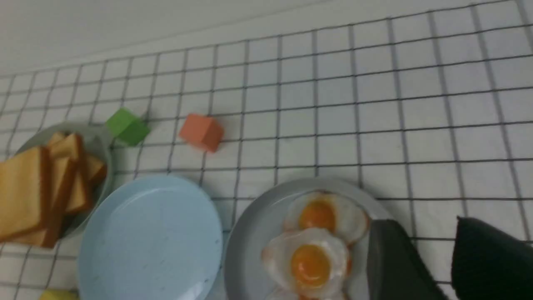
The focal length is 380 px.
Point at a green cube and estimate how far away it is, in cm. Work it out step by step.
Position in the image: (128, 128)
Endpoints: (117, 138), (138, 117)
Apparent span = √((138 − 117)² + (138 − 117)²) = 30 px
Actual span ≈ 3.8 cm
Distance from the camera = focal length × actual span / apparent span = 380 × 3.8 / 30 = 48.1 cm
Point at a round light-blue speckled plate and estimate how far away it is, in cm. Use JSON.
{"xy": [150, 251], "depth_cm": 44.6}
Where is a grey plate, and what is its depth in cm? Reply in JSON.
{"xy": [248, 283], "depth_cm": 39.5}
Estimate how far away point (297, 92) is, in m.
0.475
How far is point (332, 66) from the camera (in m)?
0.475
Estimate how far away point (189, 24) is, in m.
0.555
